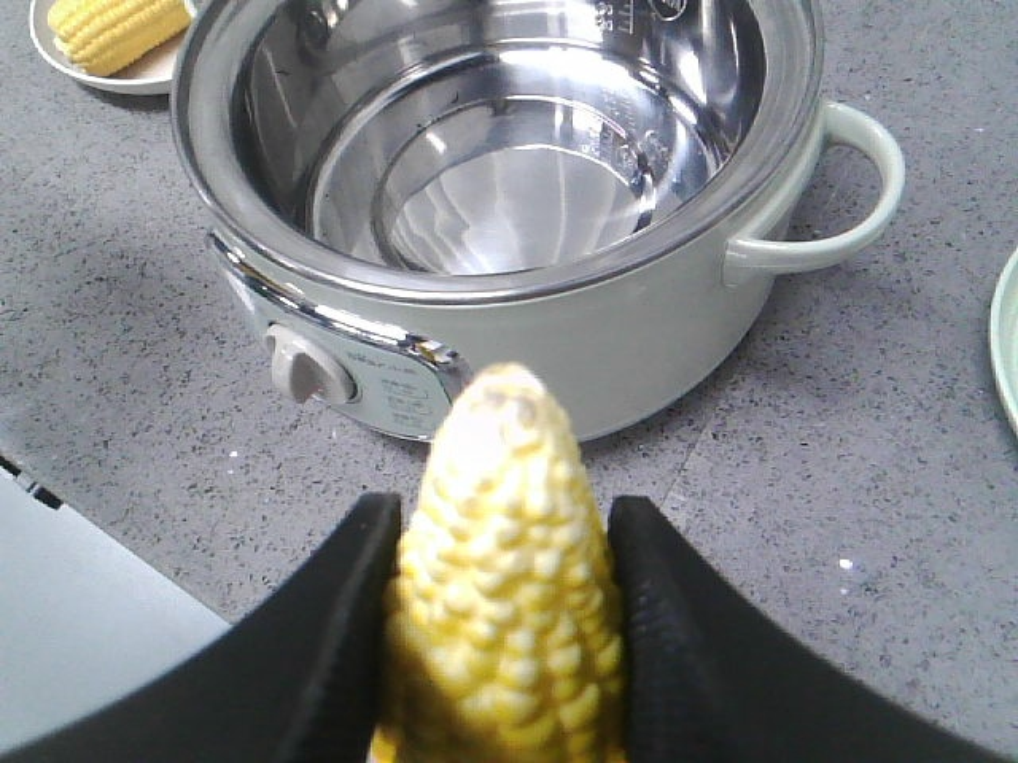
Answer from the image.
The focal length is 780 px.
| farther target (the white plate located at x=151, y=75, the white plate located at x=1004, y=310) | the white plate located at x=151, y=75 |
